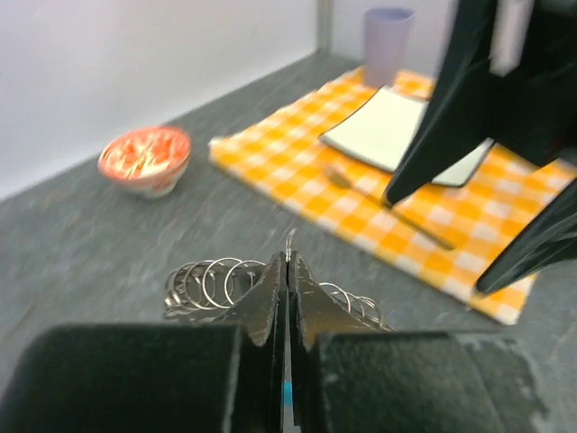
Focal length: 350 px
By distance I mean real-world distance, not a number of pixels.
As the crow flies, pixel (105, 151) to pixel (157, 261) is 17.3cm.
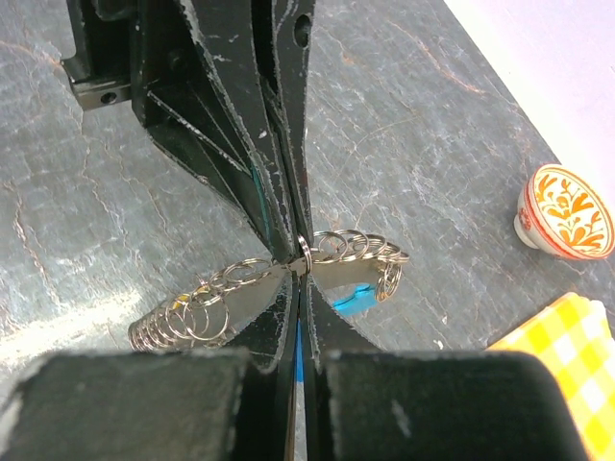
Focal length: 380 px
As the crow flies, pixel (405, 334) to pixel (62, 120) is 34.9cm.
